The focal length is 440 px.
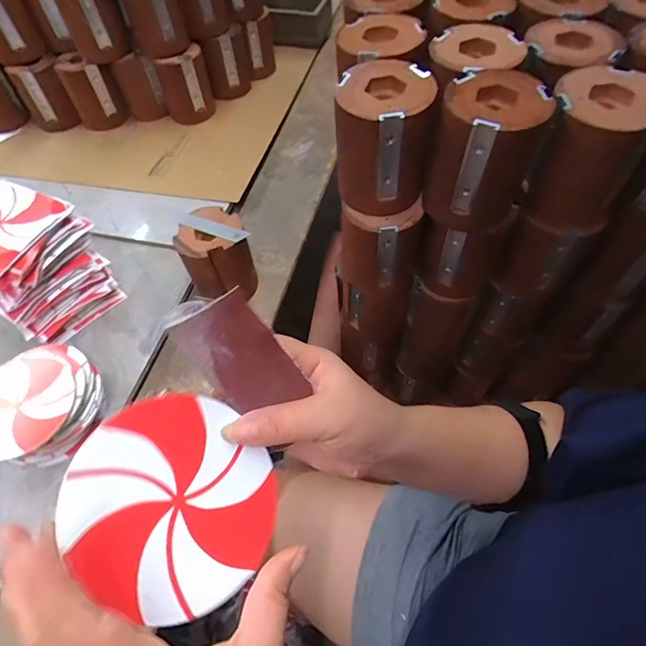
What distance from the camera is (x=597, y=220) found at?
0.391 meters

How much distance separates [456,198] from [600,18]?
0.205 m

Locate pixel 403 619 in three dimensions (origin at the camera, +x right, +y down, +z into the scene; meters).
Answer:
(0.075, 0.277, 0.411)

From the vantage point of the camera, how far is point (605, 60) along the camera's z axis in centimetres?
35.1

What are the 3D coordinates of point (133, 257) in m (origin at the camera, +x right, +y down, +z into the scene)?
(-0.255, -0.088, 0.594)

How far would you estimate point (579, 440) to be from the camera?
26.8 centimetres

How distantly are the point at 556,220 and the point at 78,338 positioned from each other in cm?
52.1

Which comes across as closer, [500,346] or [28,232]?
[28,232]

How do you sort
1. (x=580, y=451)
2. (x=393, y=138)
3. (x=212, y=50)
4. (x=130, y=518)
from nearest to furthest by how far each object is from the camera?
1. (x=130, y=518)
2. (x=580, y=451)
3. (x=393, y=138)
4. (x=212, y=50)

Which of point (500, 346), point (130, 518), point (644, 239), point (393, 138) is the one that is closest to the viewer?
point (130, 518)

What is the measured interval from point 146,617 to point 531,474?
24.8 centimetres

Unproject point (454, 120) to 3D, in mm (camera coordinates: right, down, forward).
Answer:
(99, -151, 330)

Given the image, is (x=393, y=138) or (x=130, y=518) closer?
(x=130, y=518)

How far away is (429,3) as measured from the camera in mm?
413

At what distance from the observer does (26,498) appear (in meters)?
0.426

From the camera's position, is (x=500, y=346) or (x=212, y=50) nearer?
(x=500, y=346)

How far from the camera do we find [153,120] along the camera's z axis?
0.762 meters

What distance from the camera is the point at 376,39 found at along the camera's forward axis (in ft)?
1.262

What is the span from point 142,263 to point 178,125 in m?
0.310

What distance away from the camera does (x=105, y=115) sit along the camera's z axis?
0.740 meters

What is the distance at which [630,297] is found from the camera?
44.3 cm

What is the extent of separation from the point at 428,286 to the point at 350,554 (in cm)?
29.9

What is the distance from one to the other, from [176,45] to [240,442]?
68.0 centimetres
